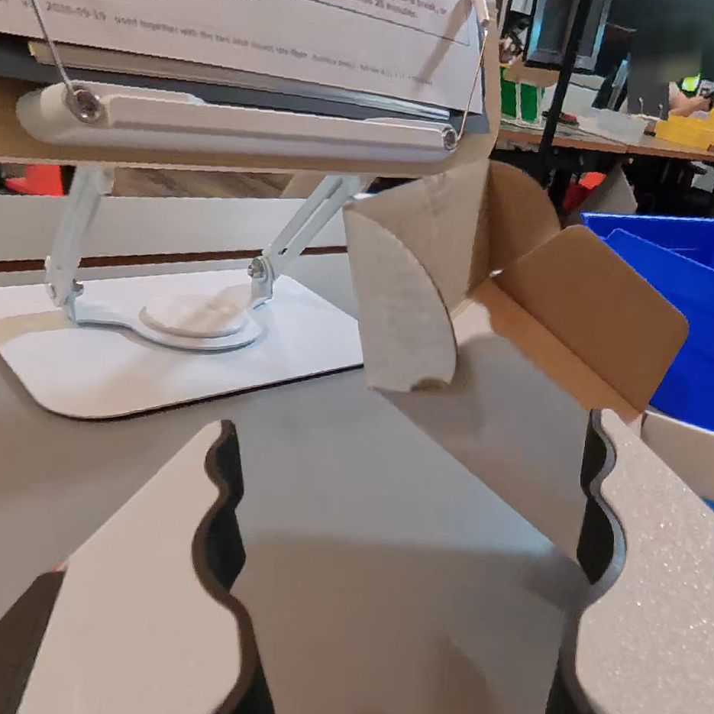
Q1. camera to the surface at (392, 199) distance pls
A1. 207mm.

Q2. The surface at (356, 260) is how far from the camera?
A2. 191mm.

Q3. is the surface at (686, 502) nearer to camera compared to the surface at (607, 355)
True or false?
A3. True.

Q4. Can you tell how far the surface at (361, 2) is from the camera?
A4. 339mm.

